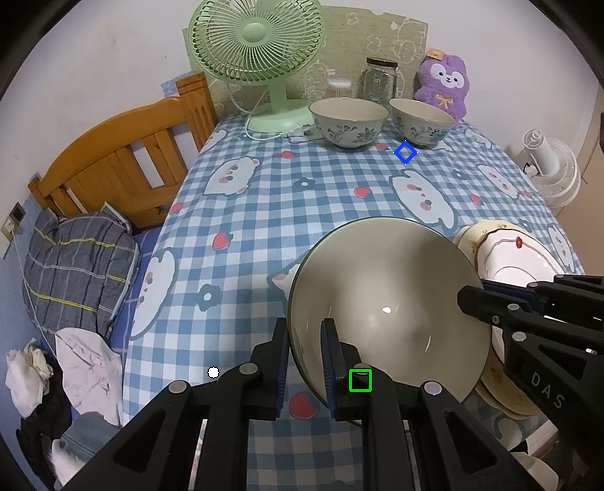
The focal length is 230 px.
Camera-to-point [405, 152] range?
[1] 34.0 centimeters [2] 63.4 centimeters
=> [1] 34.0 centimeters
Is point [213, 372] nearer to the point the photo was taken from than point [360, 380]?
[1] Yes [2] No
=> [2] No
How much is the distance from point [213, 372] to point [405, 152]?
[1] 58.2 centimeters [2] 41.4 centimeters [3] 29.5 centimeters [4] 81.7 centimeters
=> [2] 41.4 centimeters
